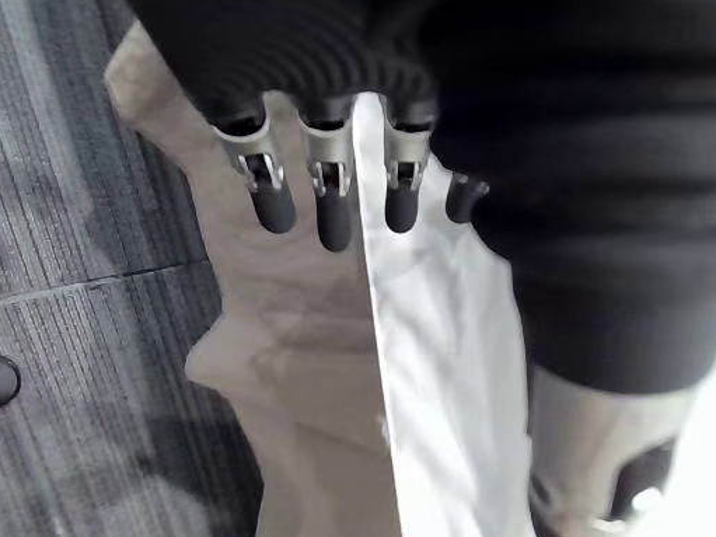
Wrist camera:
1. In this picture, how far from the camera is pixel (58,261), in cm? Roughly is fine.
52
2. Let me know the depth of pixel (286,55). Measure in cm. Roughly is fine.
7
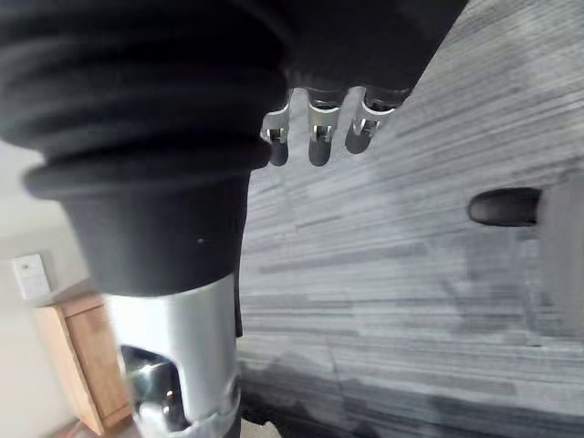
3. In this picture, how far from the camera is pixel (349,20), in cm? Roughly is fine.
6
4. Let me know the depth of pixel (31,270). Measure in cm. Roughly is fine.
112
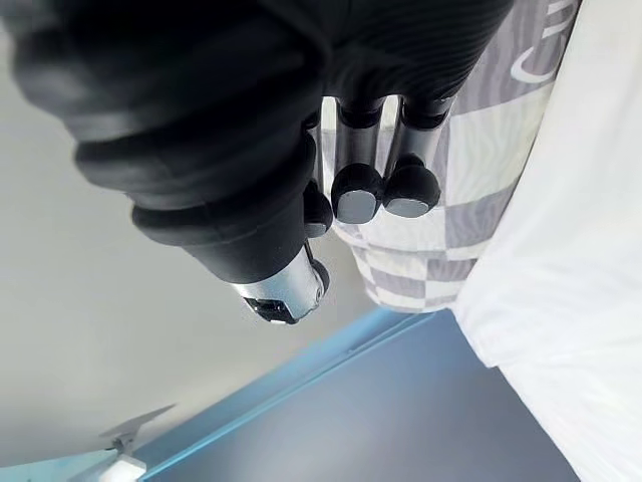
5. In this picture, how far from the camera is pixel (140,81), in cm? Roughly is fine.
4
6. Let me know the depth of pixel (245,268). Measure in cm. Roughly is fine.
8
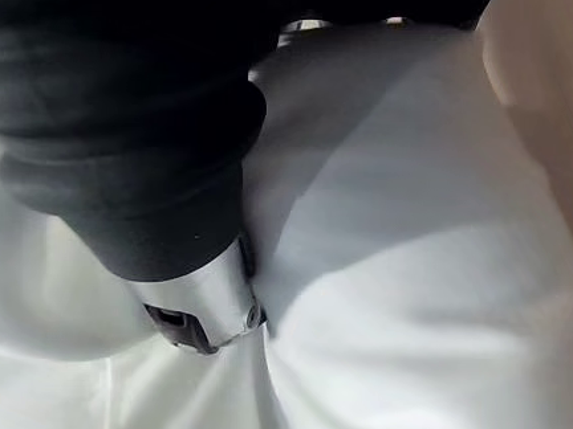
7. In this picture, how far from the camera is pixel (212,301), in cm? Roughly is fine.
9
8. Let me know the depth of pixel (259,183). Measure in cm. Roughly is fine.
10
